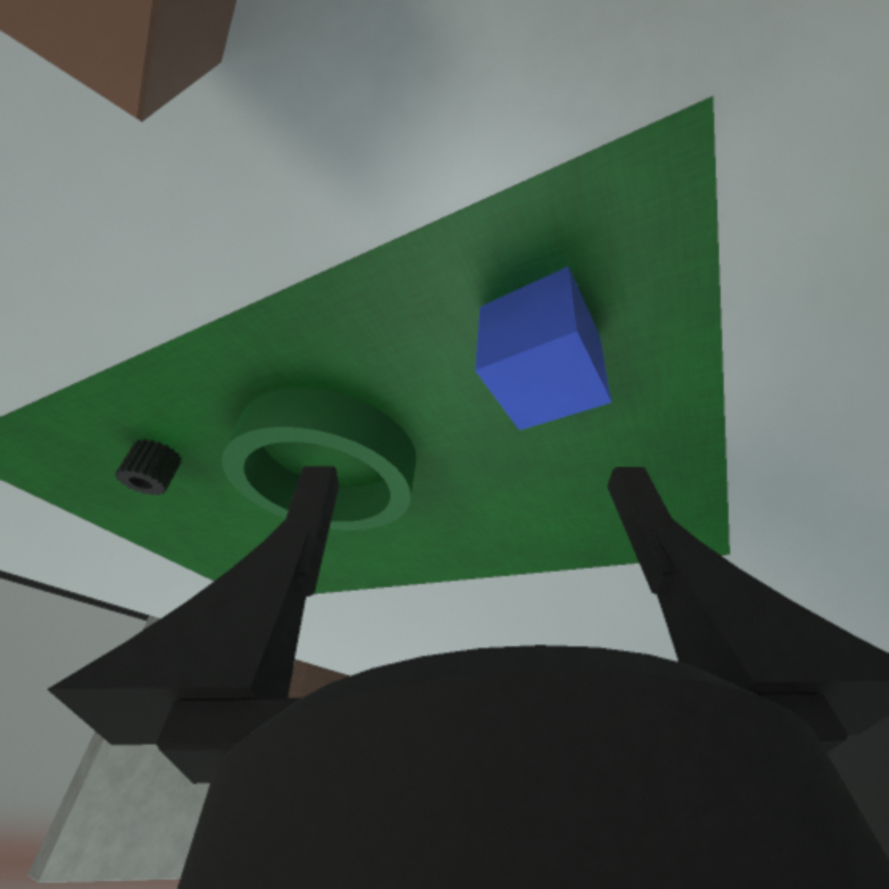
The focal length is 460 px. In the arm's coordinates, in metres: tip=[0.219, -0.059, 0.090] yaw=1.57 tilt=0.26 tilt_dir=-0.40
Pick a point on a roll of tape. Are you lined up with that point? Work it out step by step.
Roll of tape: at (324, 427)
Spot straight below the gripper: (487, 264)
Offset right in the picture ≈ -0.065 m
Offset up in the picture ≈ -0.071 m
Picture right, in the arm's axes = (cos(yaw), sin(yaw)) = (cos(1.57), sin(1.57)) = (0.001, 1.000)
Picture up, in the arm's axes = (-sin(yaw), cos(yaw)) = (-1.000, 0.001)
Move = offset right × picture right + offset up × picture up = -0.065 × (0.001, 1.000) + (-0.071) × (-1.000, 0.001) = (0.071, -0.065) m
Target = tip + move = (0.219, -0.059) + (0.071, -0.065) = (0.290, -0.124) m
Distance to move = √(0.071² + (-0.065)²) = 0.096 m
Lined up (within 0.02 m)? 0.096 ≥ 0.02, so no
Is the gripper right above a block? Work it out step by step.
Block: at (542, 351)
Spot straight below the gripper: (487, 264)
Offset right in the picture ≈ 0.019 m
Offset up in the picture ≈ -0.007 m
Picture right, in the arm's axes = (cos(yaw), sin(yaw)) = (cos(1.57), sin(1.57)) = (0.001, 1.000)
Picture up, in the arm's axes = (-sin(yaw), cos(yaw)) = (-1.000, 0.001)
Move = offset right × picture right + offset up × picture up = 0.019 × (0.001, 1.000) + (-0.007) × (-1.000, 0.001) = (0.007, 0.019) m
Target = tip + move = (0.219, -0.059) + (0.007, 0.019) = (0.226, -0.040) m
Distance to move = √(0.007² + 0.019²) = 0.02025 m
Lined up (within 0.02 m)? 0.02025 ≥ 0.02, so no
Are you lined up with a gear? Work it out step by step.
Gear: at (150, 467)
Spot straight below the gripper: (487, 264)
Offset right in the picture ≈ -0.175 m
Offset up in the picture ≈ -0.127 m
Picture right, in the arm's axes = (cos(yaw), sin(yaw)) = (cos(1.57), sin(1.57)) = (0.001, 1.000)
Picture up, in the arm's axes = (-sin(yaw), cos(yaw)) = (-1.000, 0.001)
Move = offset right × picture right + offset up × picture up = -0.175 × (0.001, 1.000) + (-0.127) × (-1.000, 0.001) = (0.127, -0.175) m
Target = tip + move = (0.219, -0.059) + (0.127, -0.175) = (0.346, -0.234) m
Distance to move = √(0.127² + (-0.175)²) = 0.216 m
Lined up (within 0.02 m)? 0.216 ≥ 0.02, so no
